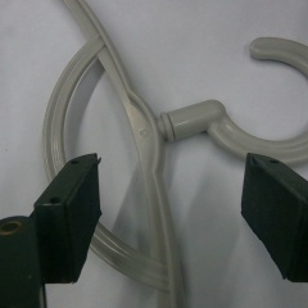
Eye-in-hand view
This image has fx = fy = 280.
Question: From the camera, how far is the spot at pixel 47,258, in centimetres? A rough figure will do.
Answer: 7 cm

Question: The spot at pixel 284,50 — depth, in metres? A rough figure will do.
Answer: 0.13 m

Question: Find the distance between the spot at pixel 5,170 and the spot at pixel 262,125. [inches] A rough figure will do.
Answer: 5 in

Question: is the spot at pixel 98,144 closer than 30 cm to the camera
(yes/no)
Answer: yes

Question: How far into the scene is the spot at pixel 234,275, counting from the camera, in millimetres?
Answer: 109 mm

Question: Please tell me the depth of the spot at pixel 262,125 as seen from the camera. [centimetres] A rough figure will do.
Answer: 13 cm

